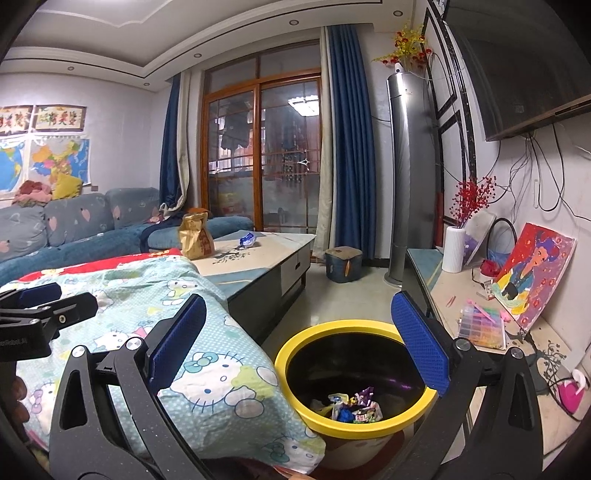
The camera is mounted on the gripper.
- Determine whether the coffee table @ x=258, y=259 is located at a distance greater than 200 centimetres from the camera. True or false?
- false
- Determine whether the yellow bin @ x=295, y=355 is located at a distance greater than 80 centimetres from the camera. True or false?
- false
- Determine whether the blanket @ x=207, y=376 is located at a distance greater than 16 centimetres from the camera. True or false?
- true
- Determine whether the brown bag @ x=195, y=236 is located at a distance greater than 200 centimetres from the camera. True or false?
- false
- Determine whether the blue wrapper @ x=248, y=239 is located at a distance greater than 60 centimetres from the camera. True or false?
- true
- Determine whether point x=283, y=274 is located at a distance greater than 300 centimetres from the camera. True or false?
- false
